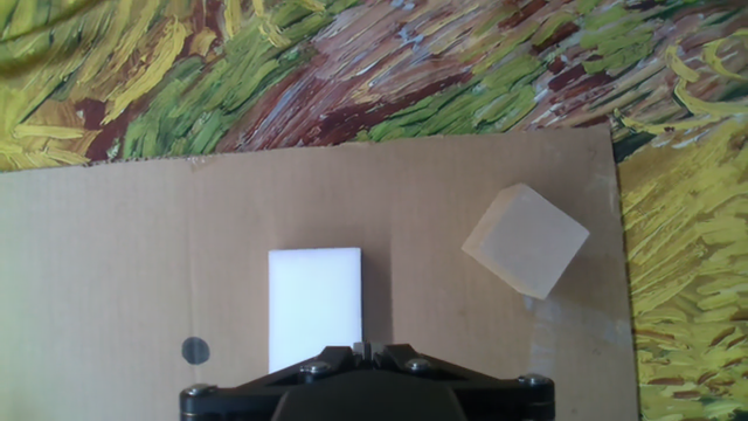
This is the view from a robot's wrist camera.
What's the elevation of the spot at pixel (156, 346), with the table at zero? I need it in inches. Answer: It's 0.0 inches up.
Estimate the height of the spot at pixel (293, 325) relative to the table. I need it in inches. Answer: Its height is 1.5 inches.
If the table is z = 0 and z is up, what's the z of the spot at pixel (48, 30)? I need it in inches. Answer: It's 0.8 inches up.
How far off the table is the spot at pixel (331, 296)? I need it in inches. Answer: It's 1.5 inches up.
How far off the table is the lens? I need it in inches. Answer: The camera is at 17.0 inches.
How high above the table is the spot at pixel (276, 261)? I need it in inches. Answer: It's 1.3 inches up.
